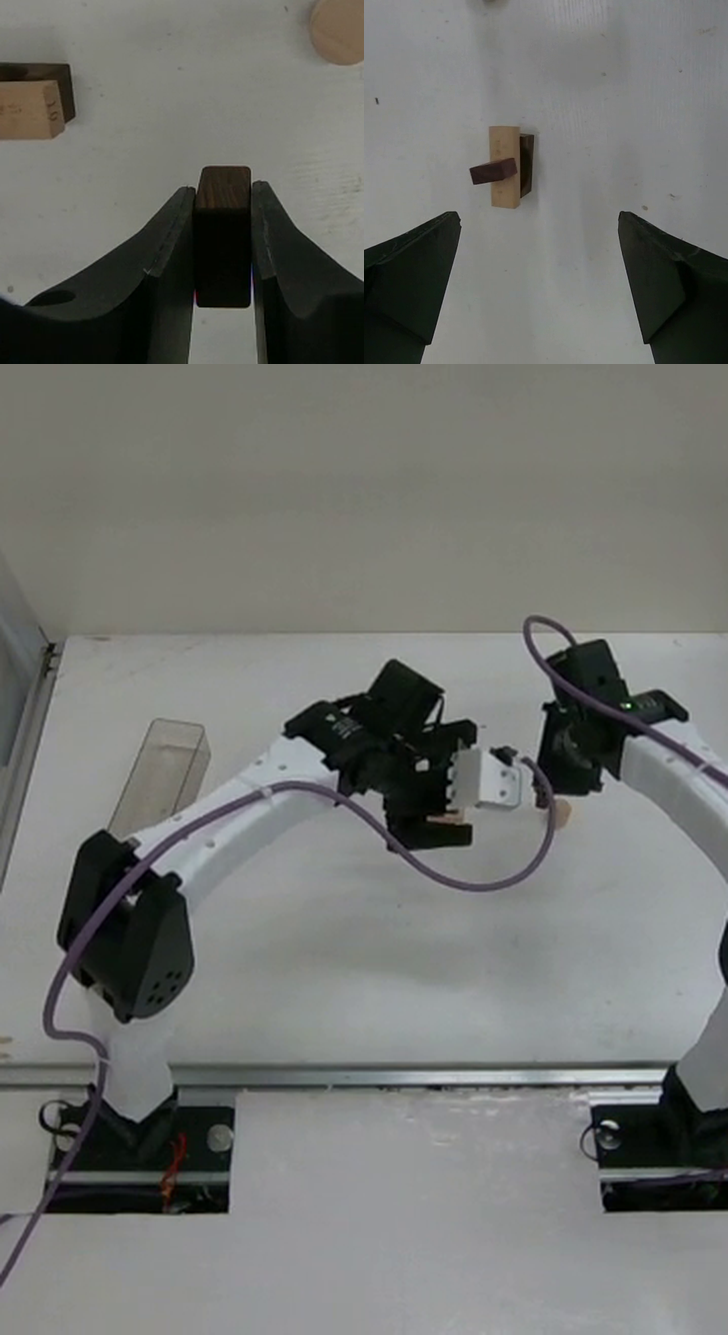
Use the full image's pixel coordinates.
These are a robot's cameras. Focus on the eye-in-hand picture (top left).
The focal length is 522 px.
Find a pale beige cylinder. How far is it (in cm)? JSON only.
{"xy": [346, 26], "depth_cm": 21.3}
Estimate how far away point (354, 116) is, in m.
0.256
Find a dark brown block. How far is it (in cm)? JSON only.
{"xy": [222, 225], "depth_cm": 13.3}
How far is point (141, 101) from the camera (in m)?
0.269
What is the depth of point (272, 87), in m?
0.257
